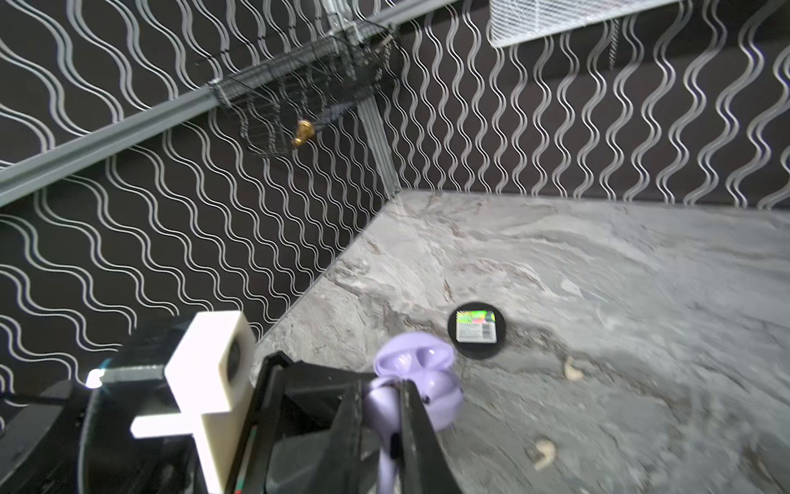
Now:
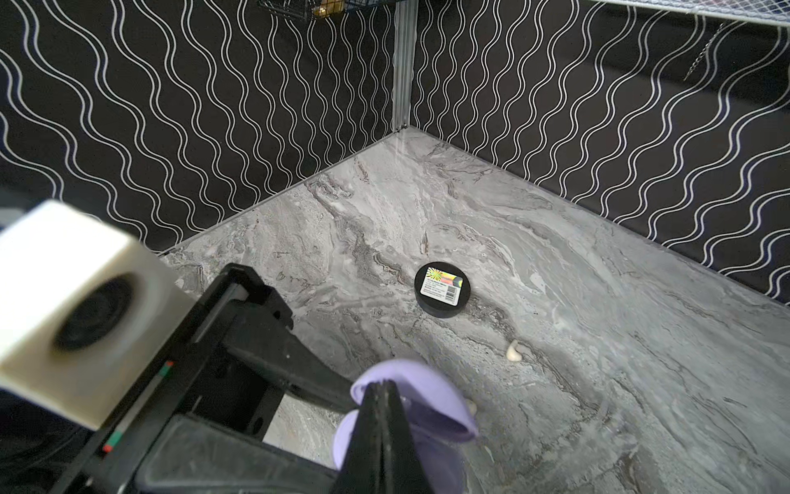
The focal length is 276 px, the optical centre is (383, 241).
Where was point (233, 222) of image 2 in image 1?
[272, 334]
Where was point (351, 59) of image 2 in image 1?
[334, 159]
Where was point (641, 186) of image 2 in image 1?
[632, 159]
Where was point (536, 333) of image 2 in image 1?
[589, 341]
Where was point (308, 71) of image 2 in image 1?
[302, 183]
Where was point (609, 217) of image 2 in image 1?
[618, 198]
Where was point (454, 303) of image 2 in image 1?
[493, 339]
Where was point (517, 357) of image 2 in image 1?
[578, 374]
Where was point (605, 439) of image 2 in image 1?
[713, 436]
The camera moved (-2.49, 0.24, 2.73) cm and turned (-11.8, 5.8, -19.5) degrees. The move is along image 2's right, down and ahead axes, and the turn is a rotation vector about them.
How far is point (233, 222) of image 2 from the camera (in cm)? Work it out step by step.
Same point in image 1: (272, 334)
Lens distortion: small
Without the rotation = (272, 334) rotated by (11.8, -5.8, 19.5) degrees = (227, 231)
Parallax in y = 231 − 222 = 9 px, too small to triangulate
Estimated depth ≈ 51.3 cm
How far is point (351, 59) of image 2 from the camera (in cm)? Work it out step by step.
Same point in image 1: (334, 159)
Lens distortion: small, but non-square pixels can throw off triangulation
Estimated depth ≈ 61.6 cm
